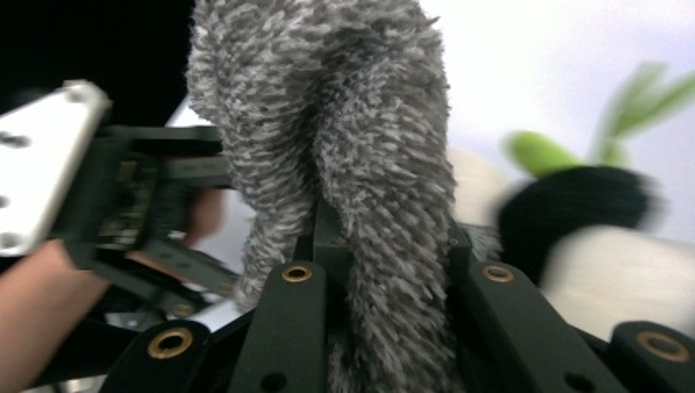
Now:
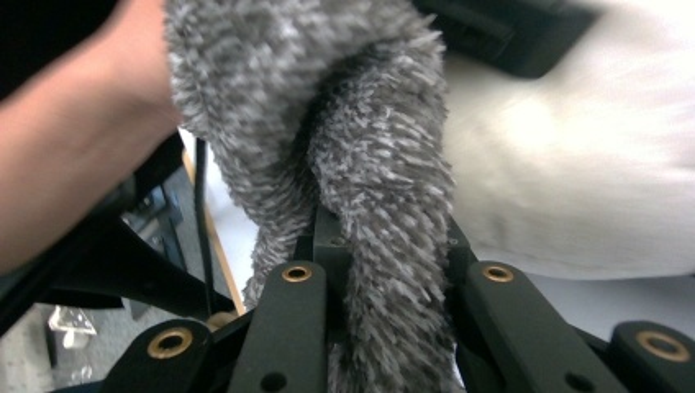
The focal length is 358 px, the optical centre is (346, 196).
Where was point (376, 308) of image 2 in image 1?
moved
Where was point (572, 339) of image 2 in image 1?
on the gripper
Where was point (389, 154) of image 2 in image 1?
moved
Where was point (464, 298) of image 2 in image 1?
on the gripper
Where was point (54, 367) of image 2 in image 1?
out of view
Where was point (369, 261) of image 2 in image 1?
moved
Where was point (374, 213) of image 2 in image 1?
moved
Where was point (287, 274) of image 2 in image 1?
on the gripper
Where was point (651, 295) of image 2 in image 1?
hidden
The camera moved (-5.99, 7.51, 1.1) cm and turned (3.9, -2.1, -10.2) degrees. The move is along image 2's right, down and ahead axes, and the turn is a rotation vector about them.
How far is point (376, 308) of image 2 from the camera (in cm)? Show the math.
In image 1: it moved, so can't triangulate
Depth: about 7.4 cm
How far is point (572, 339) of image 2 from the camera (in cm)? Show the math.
In image 1: it moves with the camera, so can't triangulate
Depth: about 5.4 cm
